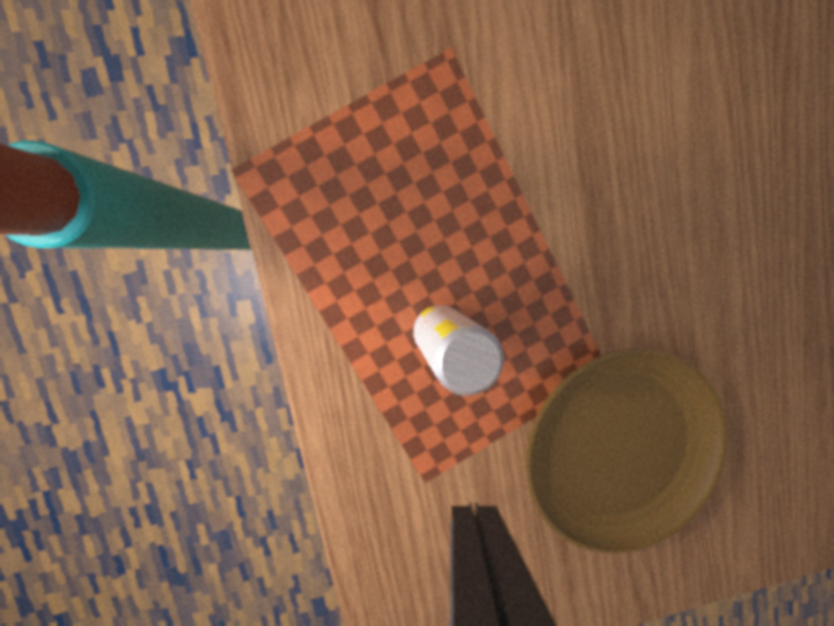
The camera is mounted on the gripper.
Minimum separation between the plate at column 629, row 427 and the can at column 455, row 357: 10.6 cm
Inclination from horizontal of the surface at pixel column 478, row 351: 0°
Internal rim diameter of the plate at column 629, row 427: 22.8 cm
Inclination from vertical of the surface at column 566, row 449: 90°
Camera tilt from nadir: 11°
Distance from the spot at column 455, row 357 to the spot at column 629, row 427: 29.2 cm
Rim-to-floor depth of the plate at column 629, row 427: 2.1 cm
